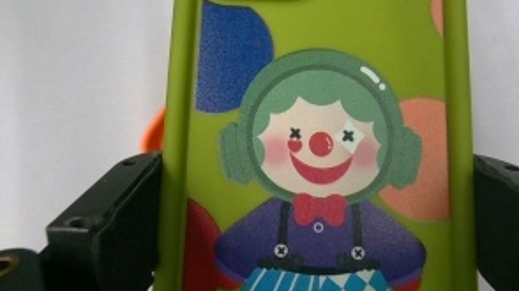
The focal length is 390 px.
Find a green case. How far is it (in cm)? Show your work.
Location: (318, 263)
Opposite edges: (165, 144), (470, 144)
Span in the image = 470 − 165 = 305 px
True span ≈ 6.3 cm
Depth = focal length × true span ÷ span in the image = 390 × 6.3 ÷ 305 = 8.1 cm
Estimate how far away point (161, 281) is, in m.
0.075
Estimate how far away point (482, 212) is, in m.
0.075
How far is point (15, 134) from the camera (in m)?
0.183
